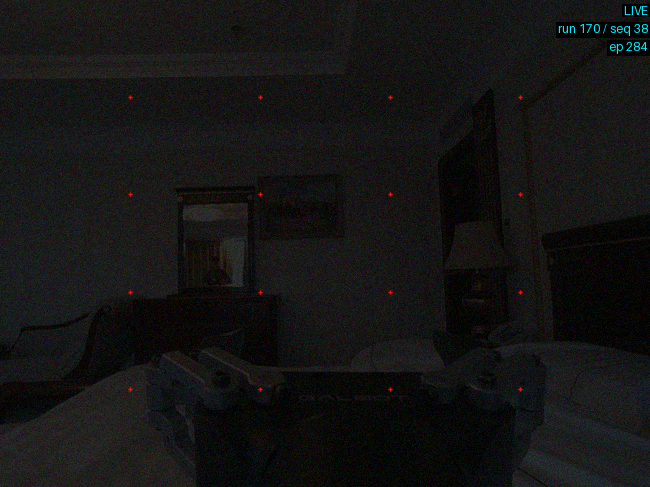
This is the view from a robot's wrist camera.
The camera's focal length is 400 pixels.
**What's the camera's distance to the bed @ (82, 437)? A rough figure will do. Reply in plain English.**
1.0 metres.

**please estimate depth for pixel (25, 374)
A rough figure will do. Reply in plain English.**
Maybe 2.9 metres.

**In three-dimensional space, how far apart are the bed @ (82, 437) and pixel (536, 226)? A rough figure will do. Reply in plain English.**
They're about 2.3 metres apart.

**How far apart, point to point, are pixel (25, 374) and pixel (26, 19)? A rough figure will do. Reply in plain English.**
Looks like 2.4 metres.

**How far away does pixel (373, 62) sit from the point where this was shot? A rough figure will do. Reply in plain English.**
Looks like 2.8 metres.

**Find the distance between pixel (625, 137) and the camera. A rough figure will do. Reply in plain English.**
About 1.6 metres.

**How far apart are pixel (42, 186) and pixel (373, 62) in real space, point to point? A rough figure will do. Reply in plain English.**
The distance is about 3.2 metres.

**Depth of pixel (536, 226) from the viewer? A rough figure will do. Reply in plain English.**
Depth: 2.2 metres.

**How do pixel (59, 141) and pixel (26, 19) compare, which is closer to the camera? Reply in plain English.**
I'd say pixel (26, 19).

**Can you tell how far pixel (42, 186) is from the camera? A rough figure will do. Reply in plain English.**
It's about 3.7 metres away.

